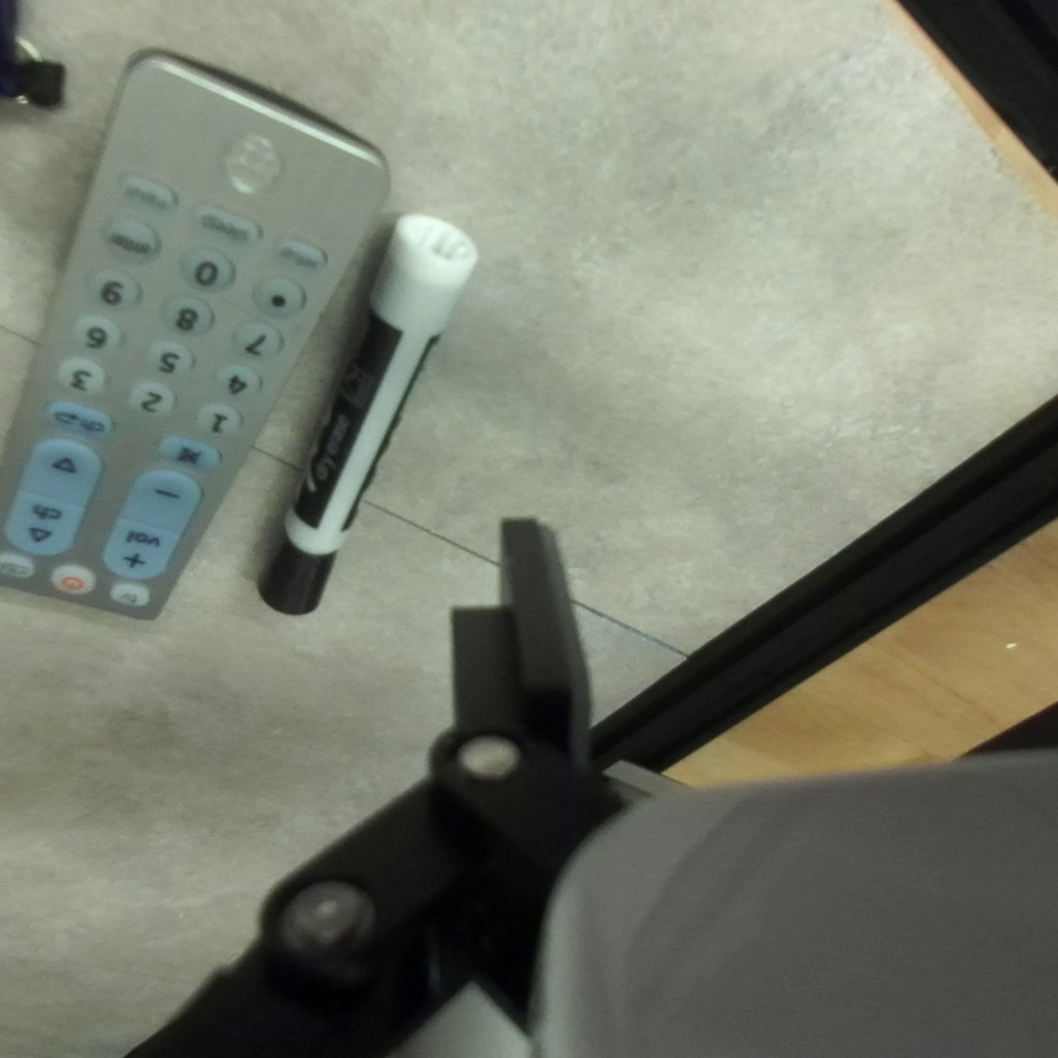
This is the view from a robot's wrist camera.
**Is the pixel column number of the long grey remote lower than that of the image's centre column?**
yes

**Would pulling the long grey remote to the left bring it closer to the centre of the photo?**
no

